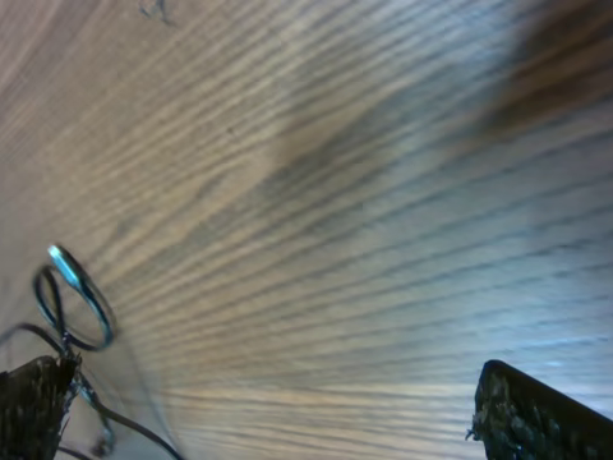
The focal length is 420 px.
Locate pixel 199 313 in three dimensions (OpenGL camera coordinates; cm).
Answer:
(-6.0, -4.7, -23.0)

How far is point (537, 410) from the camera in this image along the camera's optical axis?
0.08 m

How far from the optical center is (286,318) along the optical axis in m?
0.20

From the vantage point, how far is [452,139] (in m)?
0.13

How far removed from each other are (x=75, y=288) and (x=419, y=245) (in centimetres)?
23.6

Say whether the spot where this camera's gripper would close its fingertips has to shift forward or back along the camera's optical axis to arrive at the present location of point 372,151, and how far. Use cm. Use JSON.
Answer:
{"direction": "forward", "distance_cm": 5.2}

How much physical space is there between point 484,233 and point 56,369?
13.1 cm

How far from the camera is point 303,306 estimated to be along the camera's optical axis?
194mm

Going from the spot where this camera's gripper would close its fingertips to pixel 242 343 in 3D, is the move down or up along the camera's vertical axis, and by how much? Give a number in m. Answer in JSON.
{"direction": "down", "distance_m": 0.028}

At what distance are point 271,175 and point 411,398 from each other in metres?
0.12

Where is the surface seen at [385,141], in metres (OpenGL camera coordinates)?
(0.026, 0.030, -0.143)

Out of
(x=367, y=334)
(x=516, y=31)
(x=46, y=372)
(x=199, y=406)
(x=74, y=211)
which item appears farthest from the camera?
(x=199, y=406)

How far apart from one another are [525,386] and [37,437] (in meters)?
0.10

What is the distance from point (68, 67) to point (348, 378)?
0.660ft

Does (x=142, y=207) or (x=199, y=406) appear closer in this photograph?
(x=142, y=207)

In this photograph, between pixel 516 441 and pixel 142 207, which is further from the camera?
pixel 142 207

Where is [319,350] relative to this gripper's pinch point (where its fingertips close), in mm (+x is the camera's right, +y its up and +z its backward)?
(13, -24, -108)

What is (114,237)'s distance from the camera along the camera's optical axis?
0.23 meters

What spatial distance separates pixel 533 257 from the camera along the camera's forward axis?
0.14m

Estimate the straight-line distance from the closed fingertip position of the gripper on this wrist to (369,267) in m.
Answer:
0.08

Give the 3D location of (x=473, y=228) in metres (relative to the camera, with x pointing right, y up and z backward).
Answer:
(0.056, 0.001, -0.145)

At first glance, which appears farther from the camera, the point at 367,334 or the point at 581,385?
the point at 367,334

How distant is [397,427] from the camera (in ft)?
0.67

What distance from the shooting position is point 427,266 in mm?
158

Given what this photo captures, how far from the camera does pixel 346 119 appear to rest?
0.476 ft

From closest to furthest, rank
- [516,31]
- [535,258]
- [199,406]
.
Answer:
[516,31] < [535,258] < [199,406]

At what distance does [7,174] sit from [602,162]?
0.998 ft
